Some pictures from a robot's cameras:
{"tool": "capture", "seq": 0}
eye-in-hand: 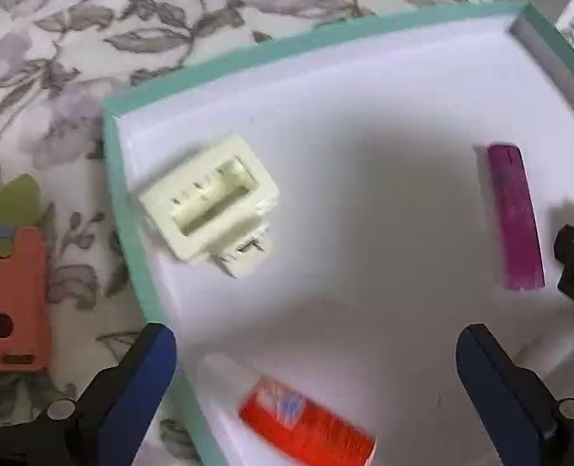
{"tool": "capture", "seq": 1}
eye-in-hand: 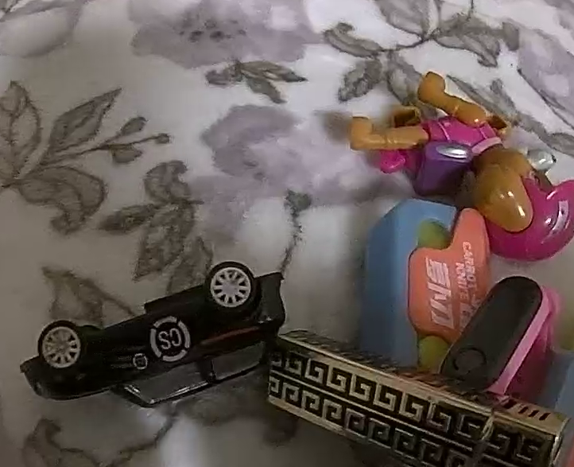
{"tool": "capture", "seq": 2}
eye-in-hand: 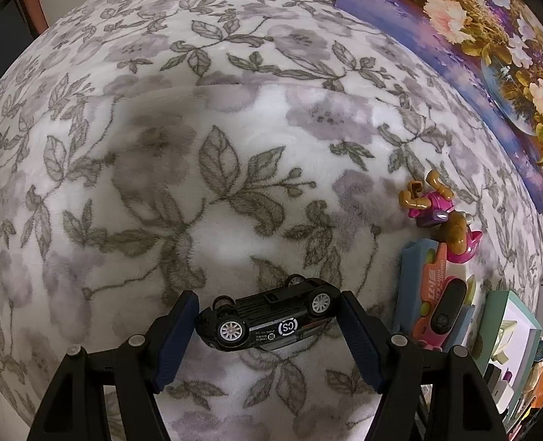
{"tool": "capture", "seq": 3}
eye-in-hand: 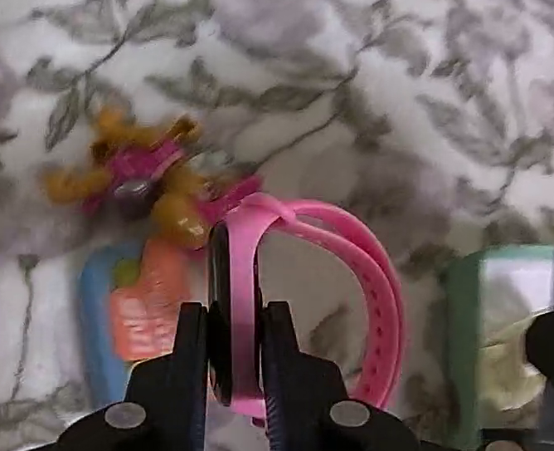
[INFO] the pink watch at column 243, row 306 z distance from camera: 11.7 cm.
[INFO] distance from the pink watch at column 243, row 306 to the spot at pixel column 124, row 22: 16.8 cm.
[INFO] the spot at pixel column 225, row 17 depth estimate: 23.7 cm.
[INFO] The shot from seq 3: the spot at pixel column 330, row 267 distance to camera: 21.9 cm.
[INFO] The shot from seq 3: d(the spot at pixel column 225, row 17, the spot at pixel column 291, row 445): 21.3 cm.
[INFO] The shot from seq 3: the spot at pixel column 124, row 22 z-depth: 22.1 cm.
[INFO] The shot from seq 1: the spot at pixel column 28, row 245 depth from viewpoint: 14.9 cm.
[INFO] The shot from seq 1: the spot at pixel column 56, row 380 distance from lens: 10.5 cm.
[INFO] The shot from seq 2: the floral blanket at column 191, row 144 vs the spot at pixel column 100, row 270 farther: The floral blanket at column 191, row 144.
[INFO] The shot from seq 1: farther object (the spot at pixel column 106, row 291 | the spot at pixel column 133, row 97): The spot at pixel column 133, row 97.
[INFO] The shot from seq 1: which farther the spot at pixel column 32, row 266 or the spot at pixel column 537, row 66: The spot at pixel column 537, row 66.
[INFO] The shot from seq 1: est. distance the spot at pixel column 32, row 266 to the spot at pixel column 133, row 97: 7.4 cm.
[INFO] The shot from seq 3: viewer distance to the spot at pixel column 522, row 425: 20.4 cm.
